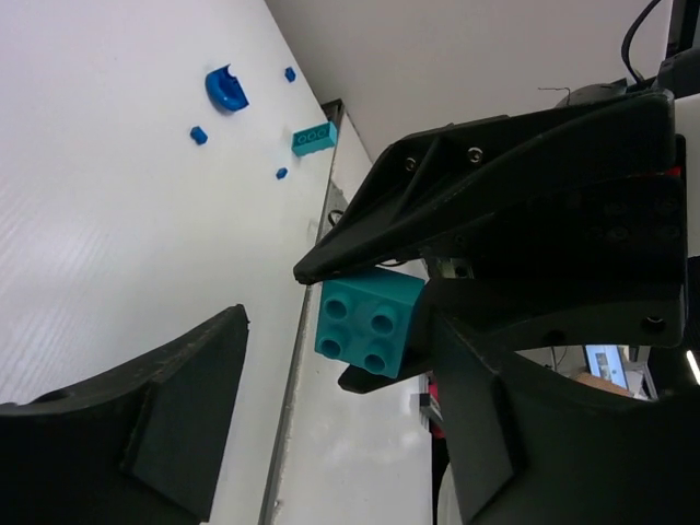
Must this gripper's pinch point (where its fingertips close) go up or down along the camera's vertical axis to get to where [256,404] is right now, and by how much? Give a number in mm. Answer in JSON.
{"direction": "down", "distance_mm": 130}

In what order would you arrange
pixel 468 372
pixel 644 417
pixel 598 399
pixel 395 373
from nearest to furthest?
pixel 644 417 < pixel 598 399 < pixel 468 372 < pixel 395 373

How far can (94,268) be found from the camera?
1.002 feet

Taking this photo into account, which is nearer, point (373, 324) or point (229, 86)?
point (373, 324)

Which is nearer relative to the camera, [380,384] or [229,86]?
[380,384]

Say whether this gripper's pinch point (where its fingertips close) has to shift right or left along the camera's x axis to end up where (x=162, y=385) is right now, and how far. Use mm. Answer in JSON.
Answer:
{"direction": "left", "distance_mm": 31}

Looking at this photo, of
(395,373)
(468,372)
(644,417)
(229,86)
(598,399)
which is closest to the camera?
(644,417)

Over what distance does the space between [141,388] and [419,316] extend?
0.120 meters

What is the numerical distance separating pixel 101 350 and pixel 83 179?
124mm

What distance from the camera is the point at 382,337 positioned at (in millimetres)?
144

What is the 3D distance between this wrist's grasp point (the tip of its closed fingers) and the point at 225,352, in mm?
40

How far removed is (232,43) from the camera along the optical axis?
52.7cm

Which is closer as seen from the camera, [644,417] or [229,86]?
[644,417]

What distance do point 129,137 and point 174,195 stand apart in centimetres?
6.1

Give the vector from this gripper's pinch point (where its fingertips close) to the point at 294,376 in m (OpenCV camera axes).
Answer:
(-0.066, 0.121, 0.375)

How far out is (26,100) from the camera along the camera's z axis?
0.924ft

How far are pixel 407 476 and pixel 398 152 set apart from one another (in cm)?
78.9

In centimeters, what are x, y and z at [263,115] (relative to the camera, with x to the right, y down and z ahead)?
(-12.1, -19.6, 56.7)

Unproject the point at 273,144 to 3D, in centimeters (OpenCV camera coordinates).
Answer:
(-10.9, -16.0, 58.1)

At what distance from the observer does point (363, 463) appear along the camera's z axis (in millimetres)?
653

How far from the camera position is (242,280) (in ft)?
1.524

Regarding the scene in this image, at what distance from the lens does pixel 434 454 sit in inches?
40.31

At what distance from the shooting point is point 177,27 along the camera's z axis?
1.433 feet

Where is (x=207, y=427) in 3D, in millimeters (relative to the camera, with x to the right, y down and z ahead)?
(-38, 42, 109)

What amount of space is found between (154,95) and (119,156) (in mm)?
84

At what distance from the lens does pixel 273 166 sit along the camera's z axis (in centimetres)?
57.1

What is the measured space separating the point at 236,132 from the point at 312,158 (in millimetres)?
200
